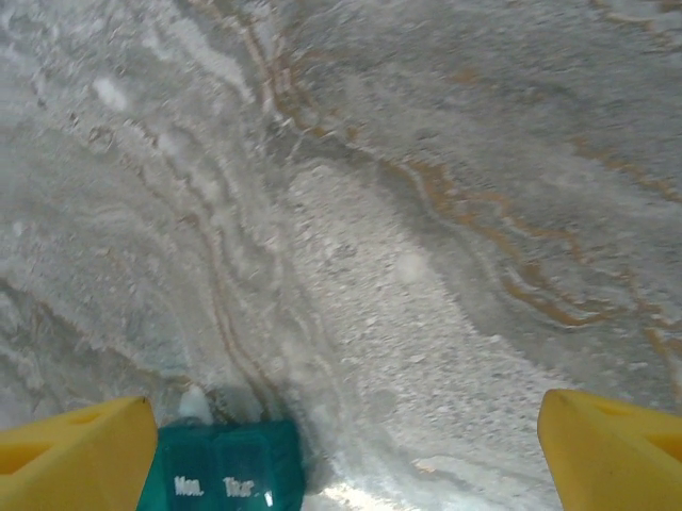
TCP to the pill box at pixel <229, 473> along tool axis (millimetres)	43
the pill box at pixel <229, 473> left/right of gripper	left
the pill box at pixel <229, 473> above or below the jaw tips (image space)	below
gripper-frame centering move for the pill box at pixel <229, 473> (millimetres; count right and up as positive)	-46, -77
